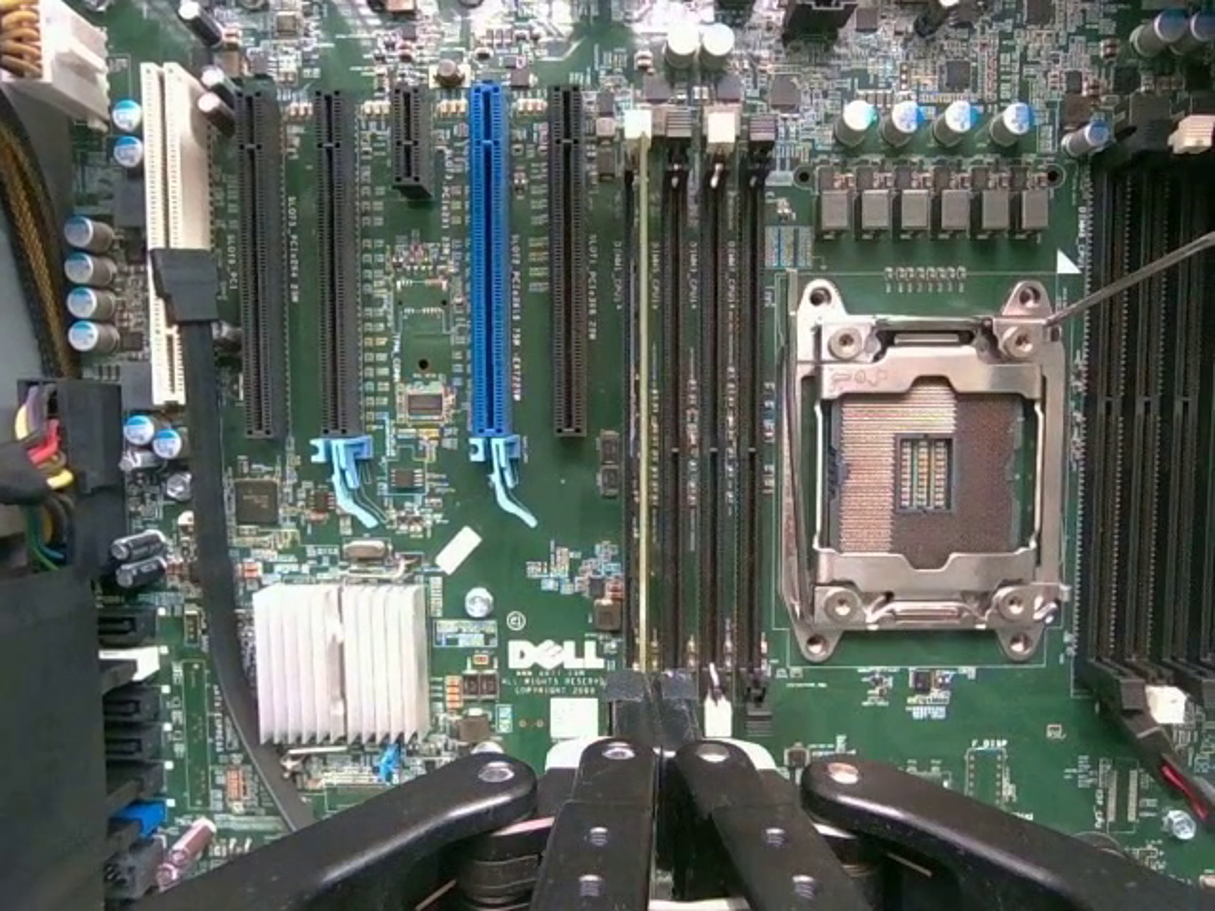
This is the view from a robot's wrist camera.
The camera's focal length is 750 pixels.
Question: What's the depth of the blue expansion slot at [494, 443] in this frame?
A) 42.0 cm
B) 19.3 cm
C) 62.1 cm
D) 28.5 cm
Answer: B) 19.3 cm

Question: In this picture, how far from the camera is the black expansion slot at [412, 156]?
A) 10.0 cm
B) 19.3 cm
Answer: B) 19.3 cm

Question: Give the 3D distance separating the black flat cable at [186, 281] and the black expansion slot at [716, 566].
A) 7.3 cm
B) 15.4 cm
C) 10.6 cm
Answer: B) 15.4 cm

